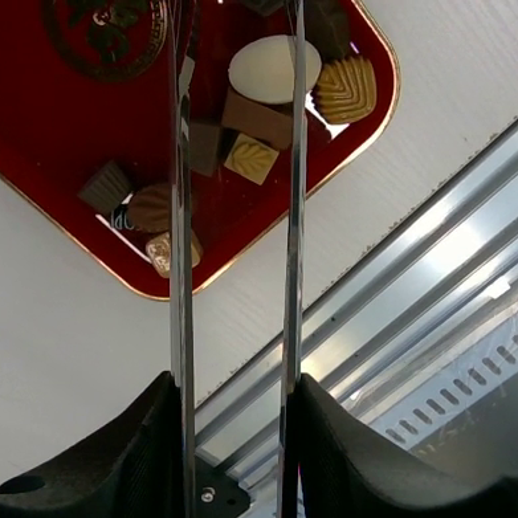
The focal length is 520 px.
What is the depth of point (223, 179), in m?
0.26
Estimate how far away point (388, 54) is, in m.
0.22
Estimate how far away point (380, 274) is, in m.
0.29
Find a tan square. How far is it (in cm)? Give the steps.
Position in the image: (252, 159)
Edges: (232, 149), (271, 169)
Apparent span = √((271 - 232)² + (169 - 149)²) = 44 px
Real span ≈ 2.0 cm
Distance from the camera = focal length · real span / apparent span = 520 · 2.0 / 44 = 23.6 cm
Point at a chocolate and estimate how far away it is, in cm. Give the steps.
Position in the image: (249, 118)
Edges: (226, 106), (292, 137)
Apparent span = √((292 - 226)² + (137 - 106)²) = 73 px
Real span ≈ 3.3 cm
Distance from the camera = focal length · real span / apparent span = 520 · 3.3 / 73 = 23.5 cm
